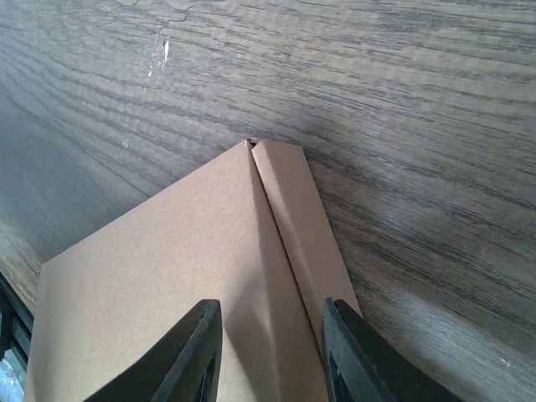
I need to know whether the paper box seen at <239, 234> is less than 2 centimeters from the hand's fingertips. no
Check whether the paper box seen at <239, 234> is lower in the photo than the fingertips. no
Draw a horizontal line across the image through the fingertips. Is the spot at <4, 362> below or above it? below
